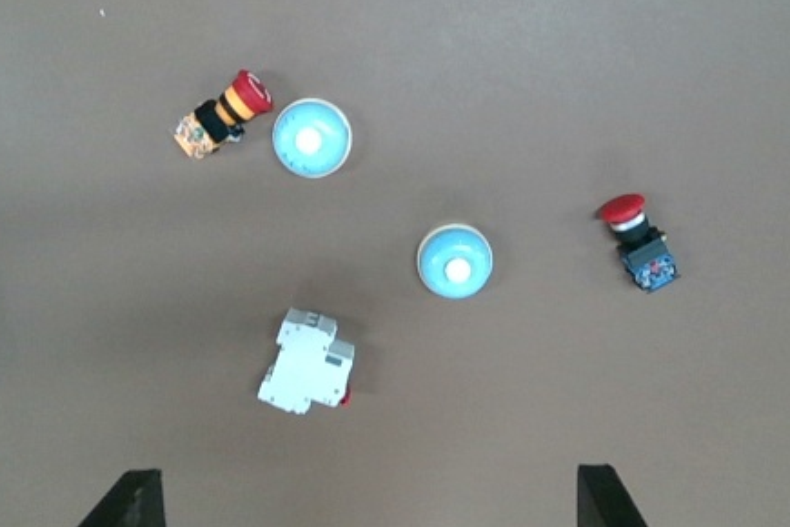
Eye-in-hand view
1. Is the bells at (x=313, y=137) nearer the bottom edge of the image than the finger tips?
No.
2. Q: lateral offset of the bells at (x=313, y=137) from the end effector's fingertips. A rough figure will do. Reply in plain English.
The lateral offset of the bells at (x=313, y=137) from the gripper fingertips is 6 cm left.
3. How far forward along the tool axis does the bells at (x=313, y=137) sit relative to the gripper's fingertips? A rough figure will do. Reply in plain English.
To be level with the bells at (x=313, y=137), the gripper must still advance 39 cm.
